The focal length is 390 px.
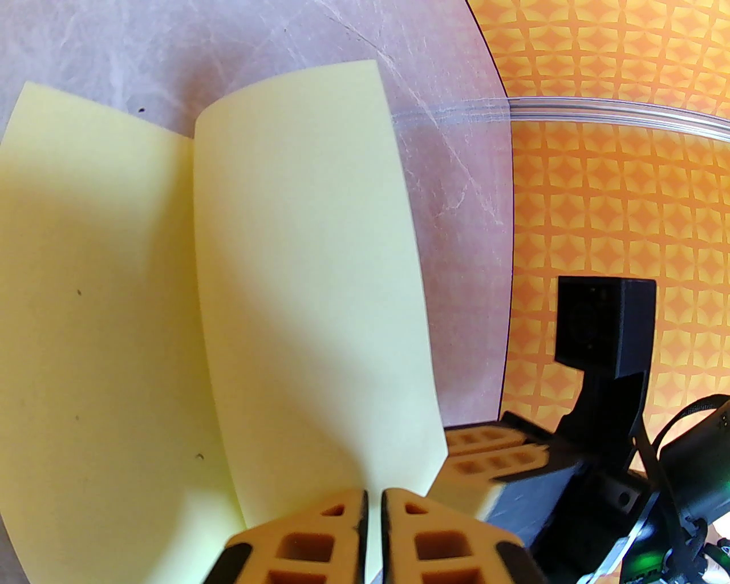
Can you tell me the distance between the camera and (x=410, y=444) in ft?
0.304

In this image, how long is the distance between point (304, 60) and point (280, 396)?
110 millimetres

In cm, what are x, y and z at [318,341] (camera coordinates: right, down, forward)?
(-0.9, 0.7, 7.9)

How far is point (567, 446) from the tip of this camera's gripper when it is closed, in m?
0.104

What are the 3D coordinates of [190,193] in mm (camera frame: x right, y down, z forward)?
(-42, -27, 82)

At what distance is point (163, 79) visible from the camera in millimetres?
68

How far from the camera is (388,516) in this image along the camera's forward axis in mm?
73

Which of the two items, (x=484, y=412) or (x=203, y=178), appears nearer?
(x=203, y=178)

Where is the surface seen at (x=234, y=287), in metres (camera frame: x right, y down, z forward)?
(-0.026, -0.004, 0.075)

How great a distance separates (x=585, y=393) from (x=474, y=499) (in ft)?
0.309

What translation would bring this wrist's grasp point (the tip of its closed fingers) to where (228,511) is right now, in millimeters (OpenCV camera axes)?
(-36, 16, 6)

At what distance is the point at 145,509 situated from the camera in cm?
7.2

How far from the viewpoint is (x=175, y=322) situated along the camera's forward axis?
82 mm

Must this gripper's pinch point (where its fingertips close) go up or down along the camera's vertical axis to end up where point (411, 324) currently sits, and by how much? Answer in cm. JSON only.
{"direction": "up", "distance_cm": 4.2}

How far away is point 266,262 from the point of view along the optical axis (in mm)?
74

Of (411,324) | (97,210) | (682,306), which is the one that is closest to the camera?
(97,210)

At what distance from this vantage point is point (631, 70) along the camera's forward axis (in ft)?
1.274

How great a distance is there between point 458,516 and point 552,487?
6.7cm

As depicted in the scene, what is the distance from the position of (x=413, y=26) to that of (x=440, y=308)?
7.50 inches

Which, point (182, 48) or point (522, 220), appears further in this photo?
point (522, 220)

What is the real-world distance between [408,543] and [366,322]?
0.154 feet

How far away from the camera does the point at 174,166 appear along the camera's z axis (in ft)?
0.252

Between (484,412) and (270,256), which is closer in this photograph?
(270,256)

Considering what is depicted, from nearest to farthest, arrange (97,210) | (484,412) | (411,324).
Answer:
1. (97,210)
2. (411,324)
3. (484,412)

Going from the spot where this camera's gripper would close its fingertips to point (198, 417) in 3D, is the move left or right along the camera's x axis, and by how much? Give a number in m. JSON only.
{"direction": "left", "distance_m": 0.038}

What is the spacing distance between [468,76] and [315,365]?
1.124 feet

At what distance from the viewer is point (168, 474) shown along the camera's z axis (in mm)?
80
